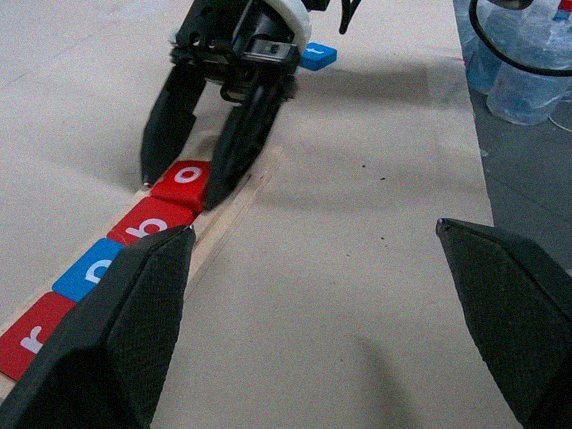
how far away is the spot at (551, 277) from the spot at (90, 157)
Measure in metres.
0.242 meters

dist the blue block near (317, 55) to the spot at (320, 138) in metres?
0.106 meters

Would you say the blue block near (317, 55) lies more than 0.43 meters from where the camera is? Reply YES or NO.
NO

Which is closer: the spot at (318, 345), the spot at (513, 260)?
The spot at (513, 260)

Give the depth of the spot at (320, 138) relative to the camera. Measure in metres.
0.232 meters

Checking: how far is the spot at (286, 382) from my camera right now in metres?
0.126 meters

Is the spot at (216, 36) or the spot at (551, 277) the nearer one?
The spot at (551, 277)

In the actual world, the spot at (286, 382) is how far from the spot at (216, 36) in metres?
0.154 meters

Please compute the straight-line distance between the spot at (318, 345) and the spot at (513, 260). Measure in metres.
0.084 meters

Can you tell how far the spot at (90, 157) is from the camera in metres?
0.224 meters

